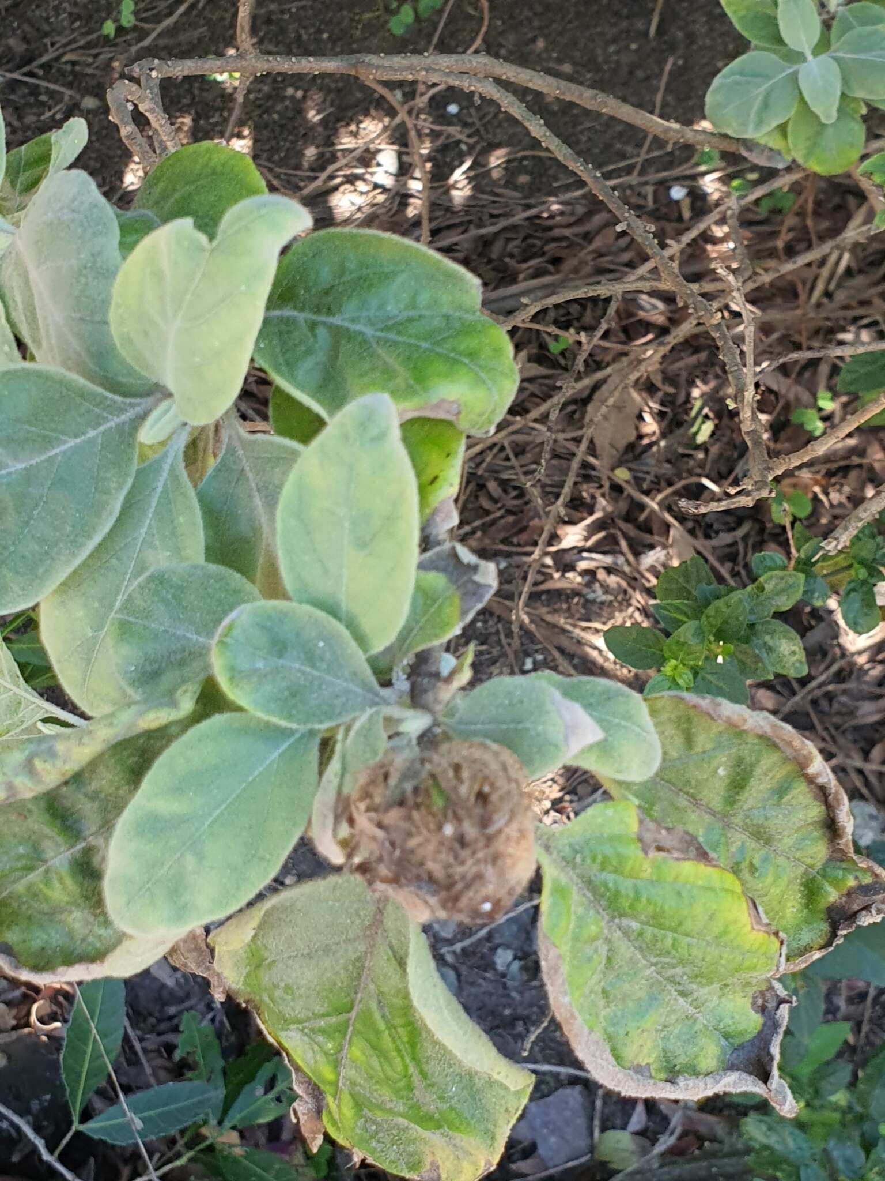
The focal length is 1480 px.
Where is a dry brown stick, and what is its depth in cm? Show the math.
Position in the image: (423, 72)
Edges: (139, 63), (739, 143)
Size in pixels = sqrt((739 - 139)**2 + (143 - 63)**2) = 605 px
Physical size ~ 34.0 cm
Distance from the camera = focal length * physical size / size in pixels = 1480 * 34.0 / 605 = 83.2 cm
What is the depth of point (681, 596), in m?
0.980
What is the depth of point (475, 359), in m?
0.589
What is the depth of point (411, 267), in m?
0.596
